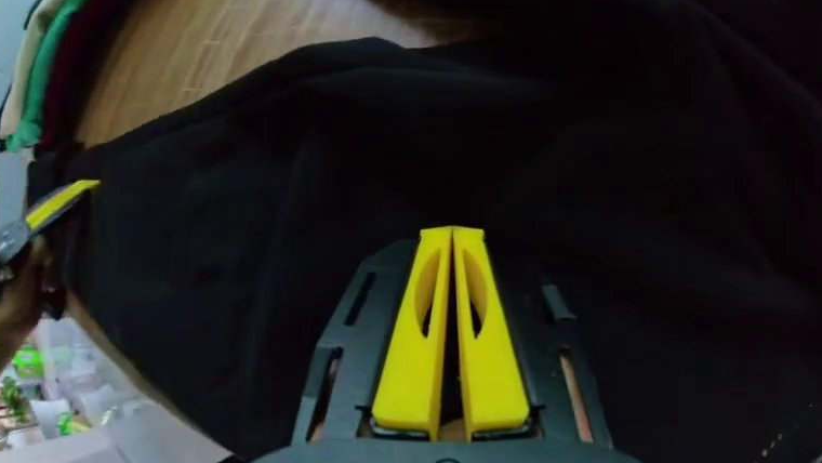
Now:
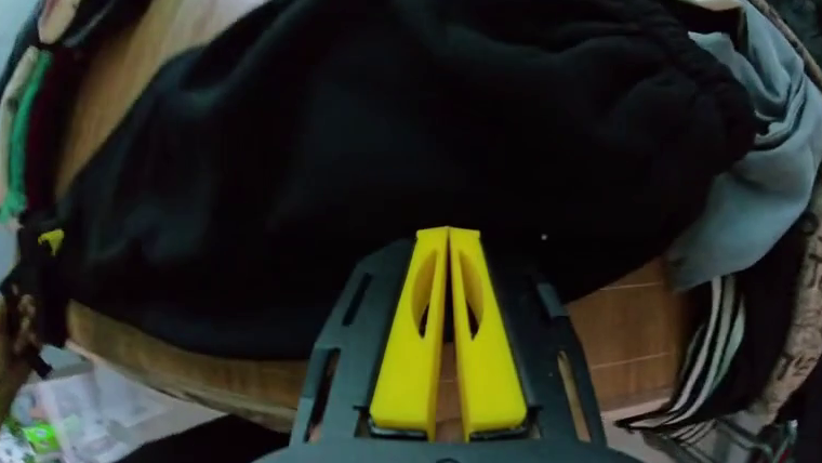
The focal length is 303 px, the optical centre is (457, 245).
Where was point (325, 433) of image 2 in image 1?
on the gripper
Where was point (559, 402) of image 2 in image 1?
on the gripper
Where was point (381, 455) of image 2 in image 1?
on the gripper
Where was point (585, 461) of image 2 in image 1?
on the gripper
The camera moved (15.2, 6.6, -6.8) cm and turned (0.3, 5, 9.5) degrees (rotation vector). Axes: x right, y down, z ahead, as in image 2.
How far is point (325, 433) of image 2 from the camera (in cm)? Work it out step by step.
Same point in image 1: it moves with the camera, so can't triangulate
Depth ~ 5.5 cm
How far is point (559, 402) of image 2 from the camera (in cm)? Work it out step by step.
Same point in image 1: it moves with the camera, so can't triangulate
Depth ~ 6.2 cm
